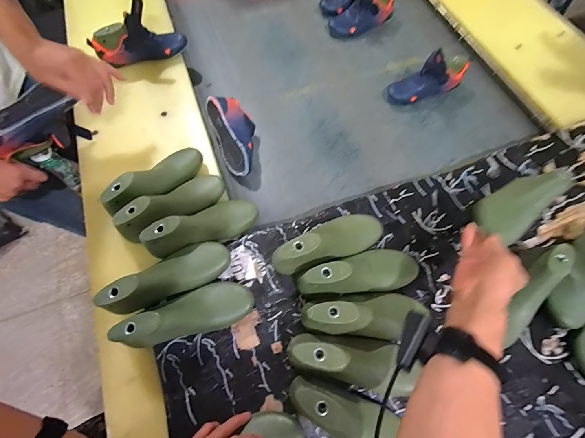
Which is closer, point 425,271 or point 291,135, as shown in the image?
point 425,271

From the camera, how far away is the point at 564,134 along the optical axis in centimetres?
65.4

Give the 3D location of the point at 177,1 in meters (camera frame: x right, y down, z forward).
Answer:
(-0.352, -0.663, 0.901)

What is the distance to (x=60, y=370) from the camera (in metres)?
1.126

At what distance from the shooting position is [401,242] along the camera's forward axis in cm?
54.5

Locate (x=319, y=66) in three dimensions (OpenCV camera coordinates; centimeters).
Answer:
(7.1, -40.7, 78.9)

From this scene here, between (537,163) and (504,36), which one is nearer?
(537,163)

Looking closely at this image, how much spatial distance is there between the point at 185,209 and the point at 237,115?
24.9 cm

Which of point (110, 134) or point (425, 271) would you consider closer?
point (425, 271)

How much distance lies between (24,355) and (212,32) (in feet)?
4.398

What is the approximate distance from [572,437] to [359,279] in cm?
36.8

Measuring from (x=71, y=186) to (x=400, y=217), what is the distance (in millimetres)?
684

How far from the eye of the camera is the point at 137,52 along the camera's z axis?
692mm

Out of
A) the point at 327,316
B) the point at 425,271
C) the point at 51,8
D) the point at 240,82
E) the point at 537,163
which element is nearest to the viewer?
the point at 327,316

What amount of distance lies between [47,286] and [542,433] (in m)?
1.580

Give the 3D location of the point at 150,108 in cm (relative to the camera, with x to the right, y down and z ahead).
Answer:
(-32.7, -25.6, 68.2)

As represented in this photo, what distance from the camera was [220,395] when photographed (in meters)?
0.438

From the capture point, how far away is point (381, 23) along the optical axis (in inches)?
34.36

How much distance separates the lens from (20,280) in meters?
1.217

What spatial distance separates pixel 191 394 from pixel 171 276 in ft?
0.579

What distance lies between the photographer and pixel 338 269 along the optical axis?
0.436 meters

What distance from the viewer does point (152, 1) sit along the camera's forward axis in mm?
815

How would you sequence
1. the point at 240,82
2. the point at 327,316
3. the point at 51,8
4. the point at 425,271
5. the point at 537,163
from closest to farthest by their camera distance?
the point at 327,316 < the point at 425,271 < the point at 537,163 < the point at 240,82 < the point at 51,8
